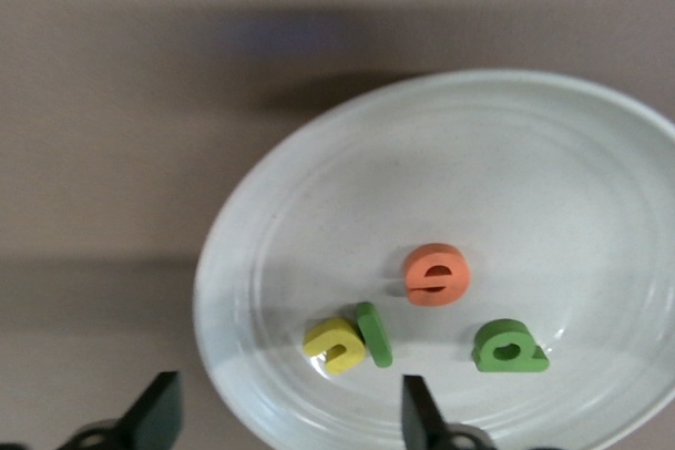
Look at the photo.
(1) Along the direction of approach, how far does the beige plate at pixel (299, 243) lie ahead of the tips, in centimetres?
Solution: Approximately 1.4 centimetres.
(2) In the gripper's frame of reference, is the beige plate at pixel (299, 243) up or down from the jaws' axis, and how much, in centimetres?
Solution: Up by 5.4 centimetres.
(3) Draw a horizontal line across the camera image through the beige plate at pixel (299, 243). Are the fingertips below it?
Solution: Yes.
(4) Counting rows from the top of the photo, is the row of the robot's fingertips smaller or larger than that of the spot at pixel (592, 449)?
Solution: Smaller.
